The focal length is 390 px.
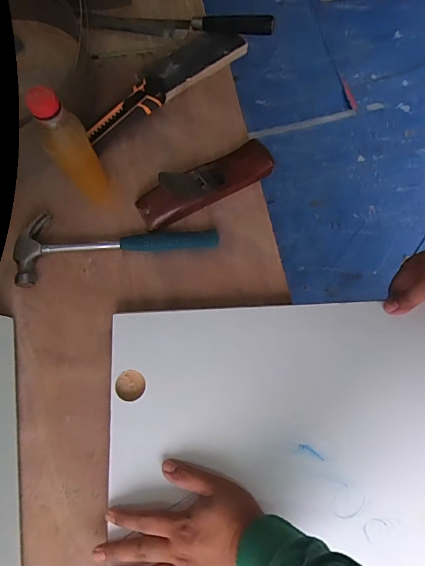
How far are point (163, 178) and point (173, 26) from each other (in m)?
0.30

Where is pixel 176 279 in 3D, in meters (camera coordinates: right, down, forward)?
(-0.048, -0.005, 0.512)

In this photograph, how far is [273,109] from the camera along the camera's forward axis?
1.36m

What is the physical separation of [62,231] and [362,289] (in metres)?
0.91

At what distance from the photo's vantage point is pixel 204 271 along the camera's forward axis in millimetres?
518

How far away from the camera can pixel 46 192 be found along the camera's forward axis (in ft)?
1.77

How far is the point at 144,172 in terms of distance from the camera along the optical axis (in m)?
0.56

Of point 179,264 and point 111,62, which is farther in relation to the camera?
point 111,62

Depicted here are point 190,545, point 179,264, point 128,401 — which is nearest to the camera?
point 190,545

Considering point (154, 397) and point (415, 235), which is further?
point (415, 235)

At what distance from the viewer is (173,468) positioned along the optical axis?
419 mm

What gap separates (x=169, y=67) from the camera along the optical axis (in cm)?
59.3

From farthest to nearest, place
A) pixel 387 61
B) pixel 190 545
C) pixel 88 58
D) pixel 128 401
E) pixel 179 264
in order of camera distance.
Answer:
pixel 387 61, pixel 88 58, pixel 179 264, pixel 128 401, pixel 190 545

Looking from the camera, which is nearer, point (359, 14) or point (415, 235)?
point (415, 235)

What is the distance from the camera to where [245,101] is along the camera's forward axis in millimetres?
1356

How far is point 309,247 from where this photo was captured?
1.20m

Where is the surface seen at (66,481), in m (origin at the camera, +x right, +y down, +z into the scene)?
(-0.167, 0.226, 0.442)

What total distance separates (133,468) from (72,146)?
368 millimetres

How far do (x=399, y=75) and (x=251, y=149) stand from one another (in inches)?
45.43

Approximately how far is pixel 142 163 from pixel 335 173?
902mm

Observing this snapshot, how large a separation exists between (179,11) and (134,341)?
0.57 metres

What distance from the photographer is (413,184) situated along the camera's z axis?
1263 mm

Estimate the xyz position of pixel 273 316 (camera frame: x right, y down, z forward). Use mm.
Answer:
(76, 42, 488)
